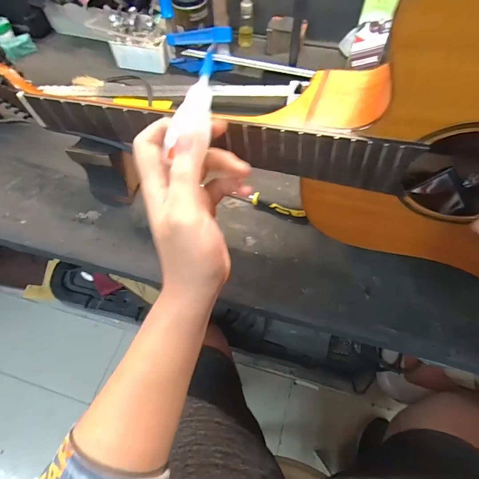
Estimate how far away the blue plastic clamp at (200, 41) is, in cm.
61.2
